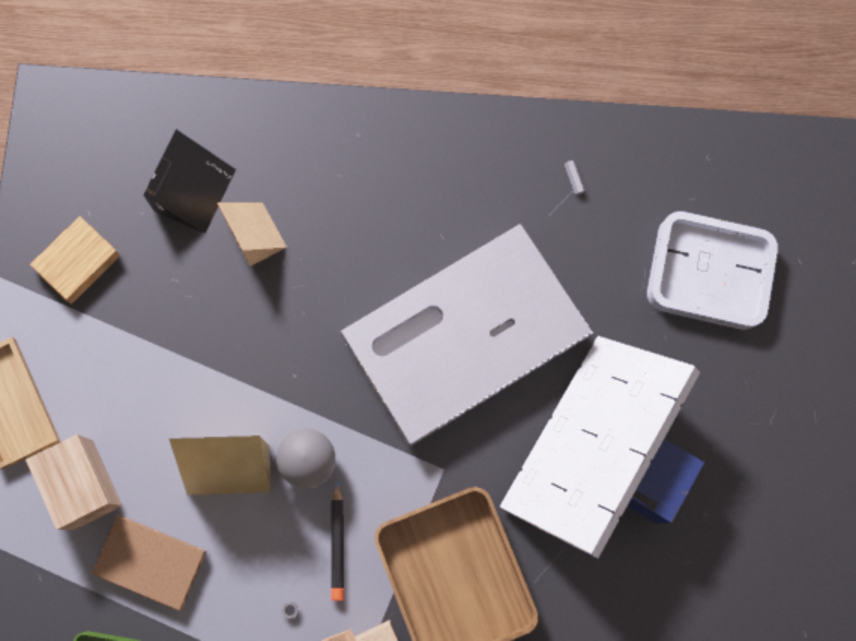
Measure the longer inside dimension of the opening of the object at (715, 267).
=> 89 mm
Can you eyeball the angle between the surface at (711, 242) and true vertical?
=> 90°
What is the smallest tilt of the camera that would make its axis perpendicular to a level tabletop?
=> 11°
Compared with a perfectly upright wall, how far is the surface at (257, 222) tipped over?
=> 33°
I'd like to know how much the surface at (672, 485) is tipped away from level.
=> 0°
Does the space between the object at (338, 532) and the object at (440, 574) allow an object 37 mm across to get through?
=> no
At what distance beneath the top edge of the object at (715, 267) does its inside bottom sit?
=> 13 mm
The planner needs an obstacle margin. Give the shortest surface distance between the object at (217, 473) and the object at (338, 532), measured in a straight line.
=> 53 mm
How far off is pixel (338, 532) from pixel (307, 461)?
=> 73 mm
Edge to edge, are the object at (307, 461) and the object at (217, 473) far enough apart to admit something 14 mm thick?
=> no
